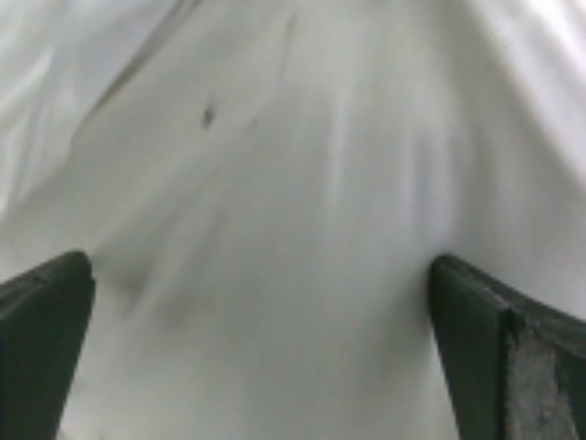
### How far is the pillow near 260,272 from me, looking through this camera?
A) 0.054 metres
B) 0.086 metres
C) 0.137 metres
C

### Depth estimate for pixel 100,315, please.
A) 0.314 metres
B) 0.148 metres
B

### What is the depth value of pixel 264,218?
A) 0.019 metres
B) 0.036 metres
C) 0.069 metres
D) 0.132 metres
D

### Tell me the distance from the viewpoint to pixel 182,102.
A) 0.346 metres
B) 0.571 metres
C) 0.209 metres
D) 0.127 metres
D

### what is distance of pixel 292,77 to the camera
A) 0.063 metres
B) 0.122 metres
B

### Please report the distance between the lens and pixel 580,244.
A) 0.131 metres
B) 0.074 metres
A

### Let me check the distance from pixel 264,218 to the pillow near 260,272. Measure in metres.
0.014 metres

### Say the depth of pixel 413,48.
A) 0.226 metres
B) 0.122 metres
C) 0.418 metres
B

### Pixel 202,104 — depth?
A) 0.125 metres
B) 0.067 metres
A

